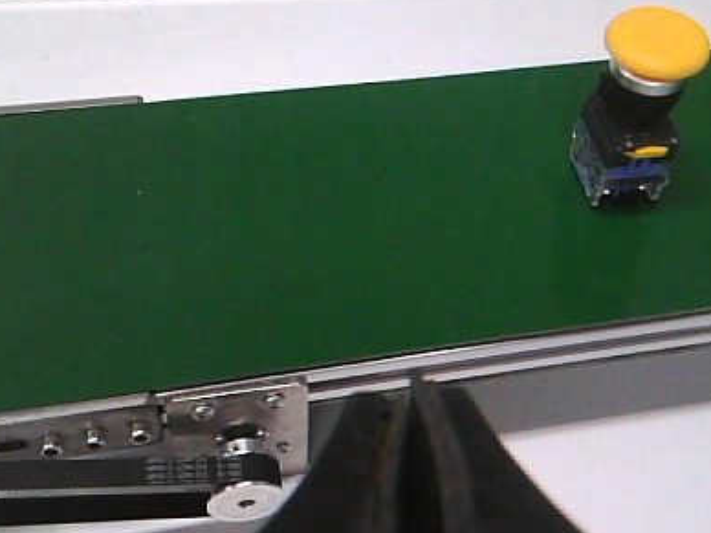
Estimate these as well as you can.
Set the gripper width for the yellow button at 660,44: how wide is it in m? Reply in plain English.

That'd be about 0.037m.

